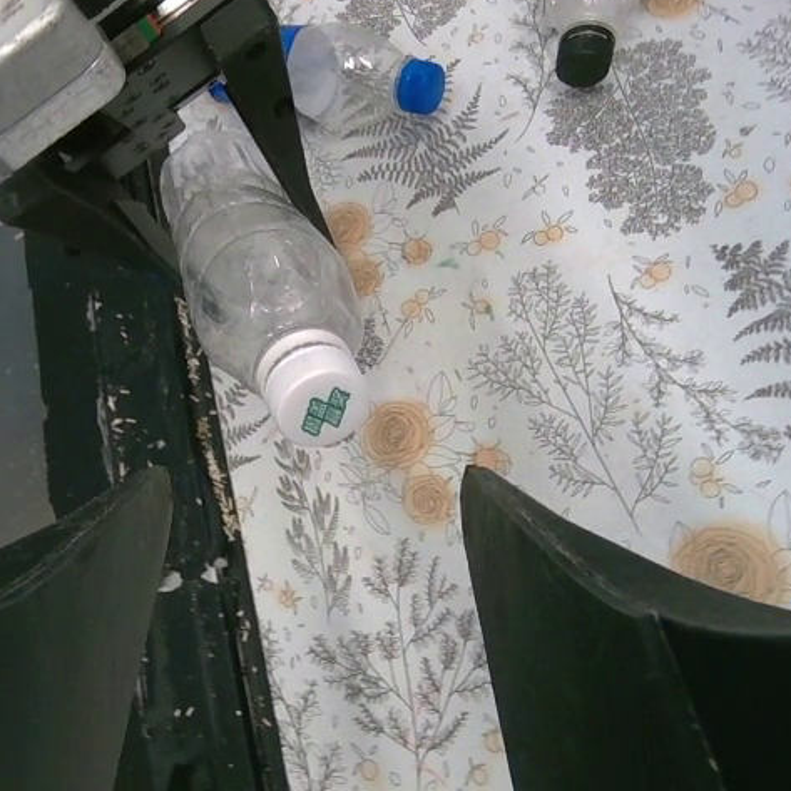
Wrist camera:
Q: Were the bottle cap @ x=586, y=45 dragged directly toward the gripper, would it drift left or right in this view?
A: left
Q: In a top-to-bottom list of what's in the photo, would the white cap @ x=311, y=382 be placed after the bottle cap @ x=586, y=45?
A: yes
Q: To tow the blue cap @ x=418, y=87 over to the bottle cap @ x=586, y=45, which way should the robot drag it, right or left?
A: right
